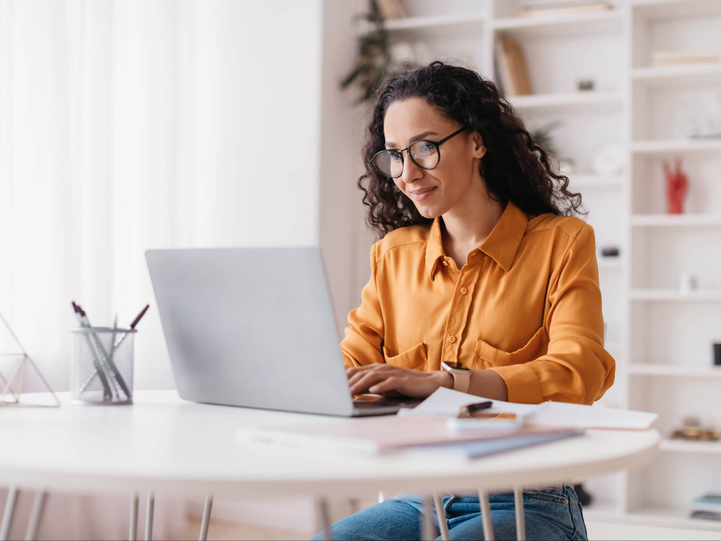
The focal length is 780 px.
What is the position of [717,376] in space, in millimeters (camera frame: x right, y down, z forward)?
(1513, 448, 3304)

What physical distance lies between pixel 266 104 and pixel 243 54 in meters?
0.24

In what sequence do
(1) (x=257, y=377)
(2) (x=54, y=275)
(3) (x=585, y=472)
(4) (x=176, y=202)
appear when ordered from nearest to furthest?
1. (3) (x=585, y=472)
2. (1) (x=257, y=377)
3. (2) (x=54, y=275)
4. (4) (x=176, y=202)

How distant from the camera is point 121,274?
2864 millimetres

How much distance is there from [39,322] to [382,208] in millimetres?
1377

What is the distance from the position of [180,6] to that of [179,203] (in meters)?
0.79

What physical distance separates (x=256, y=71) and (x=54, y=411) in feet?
8.23

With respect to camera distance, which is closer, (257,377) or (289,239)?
(257,377)

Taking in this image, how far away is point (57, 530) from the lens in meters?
2.64

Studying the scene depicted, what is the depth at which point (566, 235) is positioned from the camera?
140 cm

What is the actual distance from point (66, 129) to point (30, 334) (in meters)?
0.67

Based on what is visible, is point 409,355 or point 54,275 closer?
point 409,355

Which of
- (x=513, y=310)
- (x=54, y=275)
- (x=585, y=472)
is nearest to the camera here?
(x=585, y=472)

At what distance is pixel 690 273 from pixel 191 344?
9.30 ft

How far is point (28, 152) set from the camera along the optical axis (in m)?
2.46

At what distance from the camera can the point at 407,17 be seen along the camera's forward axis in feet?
12.5

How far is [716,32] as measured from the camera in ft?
11.0

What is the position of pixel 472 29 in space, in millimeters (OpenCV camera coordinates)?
(523, -1128, 3665)

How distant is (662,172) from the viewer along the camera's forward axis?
3443mm

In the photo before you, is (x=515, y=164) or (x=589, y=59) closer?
(x=515, y=164)

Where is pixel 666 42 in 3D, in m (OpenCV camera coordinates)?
(1.34, -1.00, 3.43)

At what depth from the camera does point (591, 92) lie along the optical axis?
11.0 feet

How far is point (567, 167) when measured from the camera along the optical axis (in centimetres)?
345
